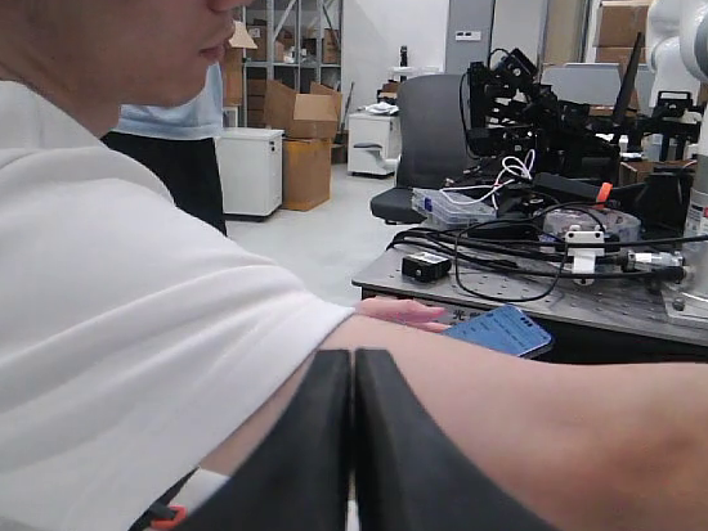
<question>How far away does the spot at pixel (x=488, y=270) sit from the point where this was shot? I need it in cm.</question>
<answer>It's about 75 centimeters away.</answer>
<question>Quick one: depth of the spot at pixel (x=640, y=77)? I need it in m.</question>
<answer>That's 2.06 meters.</answer>
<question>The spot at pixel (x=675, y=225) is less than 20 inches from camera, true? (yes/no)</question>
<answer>No</answer>
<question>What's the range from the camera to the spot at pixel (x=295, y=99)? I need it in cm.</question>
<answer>It's 413 centimeters away.</answer>
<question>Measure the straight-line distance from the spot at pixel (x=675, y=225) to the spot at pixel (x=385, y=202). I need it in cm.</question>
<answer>Somewhere around 193 centimeters.</answer>
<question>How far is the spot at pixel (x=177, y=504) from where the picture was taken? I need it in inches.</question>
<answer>Maybe 17 inches.</answer>
